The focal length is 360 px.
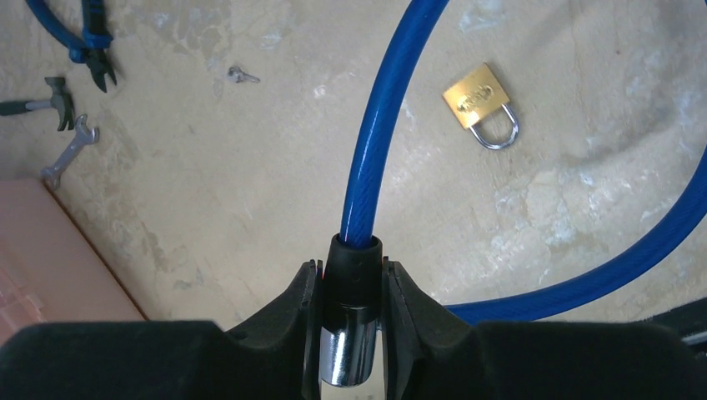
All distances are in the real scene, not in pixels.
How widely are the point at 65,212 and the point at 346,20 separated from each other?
0.526 meters

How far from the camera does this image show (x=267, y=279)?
0.409 meters

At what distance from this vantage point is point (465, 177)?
283mm

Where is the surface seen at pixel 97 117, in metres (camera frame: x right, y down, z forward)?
(-0.324, -0.107, 0.440)

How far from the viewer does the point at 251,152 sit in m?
0.360

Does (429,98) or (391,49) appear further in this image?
(429,98)

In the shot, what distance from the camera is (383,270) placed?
13.7 centimetres

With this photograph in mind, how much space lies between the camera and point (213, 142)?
37.6 cm

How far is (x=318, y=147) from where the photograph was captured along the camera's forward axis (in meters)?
0.328

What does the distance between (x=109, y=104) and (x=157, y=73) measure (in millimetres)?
96

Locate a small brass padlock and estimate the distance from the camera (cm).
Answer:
(478, 100), 25.3 cm

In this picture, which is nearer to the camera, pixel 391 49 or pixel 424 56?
pixel 391 49

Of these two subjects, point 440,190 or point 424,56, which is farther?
point 440,190

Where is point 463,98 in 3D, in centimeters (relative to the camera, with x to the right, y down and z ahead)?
(7.4, -7.5, 25.7)

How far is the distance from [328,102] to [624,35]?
21.0cm

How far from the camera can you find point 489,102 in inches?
9.82

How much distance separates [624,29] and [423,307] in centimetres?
23.1

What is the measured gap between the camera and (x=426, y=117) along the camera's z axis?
281mm
